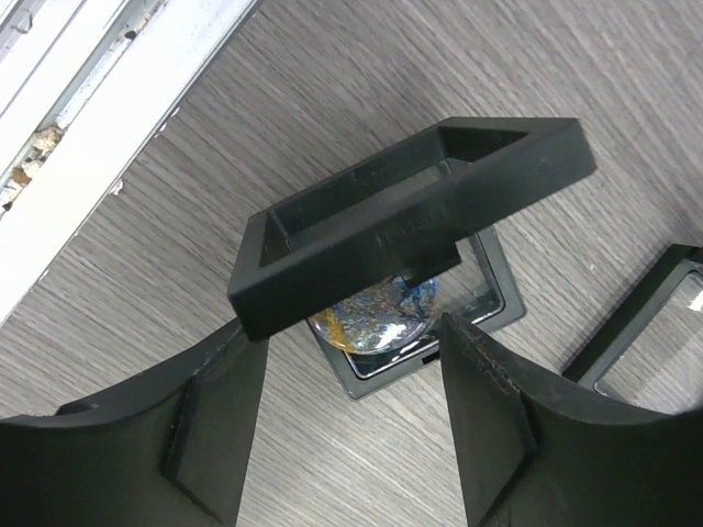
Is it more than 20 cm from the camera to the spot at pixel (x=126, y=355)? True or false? false
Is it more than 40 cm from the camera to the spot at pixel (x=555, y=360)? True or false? false
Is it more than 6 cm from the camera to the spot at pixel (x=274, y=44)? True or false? true
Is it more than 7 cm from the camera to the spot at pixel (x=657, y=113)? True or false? true
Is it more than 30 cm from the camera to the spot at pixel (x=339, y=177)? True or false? false
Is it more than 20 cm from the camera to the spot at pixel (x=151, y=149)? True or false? false
